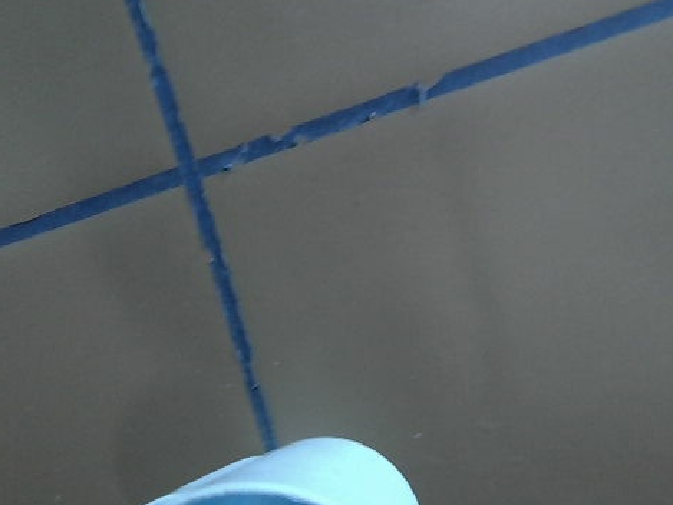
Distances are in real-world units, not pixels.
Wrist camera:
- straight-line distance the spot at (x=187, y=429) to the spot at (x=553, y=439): 18 centimetres.
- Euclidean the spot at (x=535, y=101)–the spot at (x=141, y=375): 24 centimetres.
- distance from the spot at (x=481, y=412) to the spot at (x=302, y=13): 22 centimetres.
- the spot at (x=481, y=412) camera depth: 32 centimetres.
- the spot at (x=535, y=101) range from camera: 31 centimetres.
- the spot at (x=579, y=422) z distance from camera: 31 centimetres.
